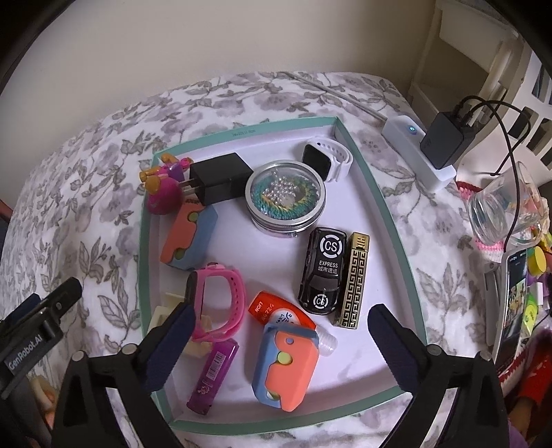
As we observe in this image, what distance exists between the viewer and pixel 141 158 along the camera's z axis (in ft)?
0.822

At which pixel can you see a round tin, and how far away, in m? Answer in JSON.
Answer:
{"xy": [286, 203], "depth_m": 0.176}

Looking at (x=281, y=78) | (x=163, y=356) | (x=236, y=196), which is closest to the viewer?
(x=163, y=356)

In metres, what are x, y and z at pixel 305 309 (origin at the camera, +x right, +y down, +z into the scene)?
(0.020, 0.053, 0.162)

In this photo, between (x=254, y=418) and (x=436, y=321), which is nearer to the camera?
(x=254, y=418)

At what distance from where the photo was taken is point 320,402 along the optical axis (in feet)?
0.466

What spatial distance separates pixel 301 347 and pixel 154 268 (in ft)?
0.510

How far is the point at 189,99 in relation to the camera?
0.299 metres

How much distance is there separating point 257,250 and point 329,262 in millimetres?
68

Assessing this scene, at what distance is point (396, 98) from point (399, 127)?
15.9 centimetres

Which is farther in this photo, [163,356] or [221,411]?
[221,411]

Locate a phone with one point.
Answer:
(516, 300)

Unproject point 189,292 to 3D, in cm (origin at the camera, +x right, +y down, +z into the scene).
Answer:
(-6.4, 3.5, 13.7)

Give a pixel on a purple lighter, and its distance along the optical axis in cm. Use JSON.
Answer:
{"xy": [214, 379], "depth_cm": 14.3}

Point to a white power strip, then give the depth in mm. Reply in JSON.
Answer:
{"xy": [417, 152], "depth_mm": 205}

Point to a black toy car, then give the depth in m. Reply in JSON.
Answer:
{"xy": [323, 272], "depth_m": 0.156}

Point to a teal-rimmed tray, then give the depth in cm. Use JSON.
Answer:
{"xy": [390, 214], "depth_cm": 17.0}

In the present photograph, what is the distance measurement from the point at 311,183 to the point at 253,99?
0.711 ft

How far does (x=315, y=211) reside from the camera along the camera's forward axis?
0.170 m

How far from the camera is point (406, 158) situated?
0.747 feet

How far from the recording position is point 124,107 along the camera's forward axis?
12.90 inches

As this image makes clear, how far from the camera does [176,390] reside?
5.80 inches

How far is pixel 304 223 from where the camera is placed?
171 millimetres
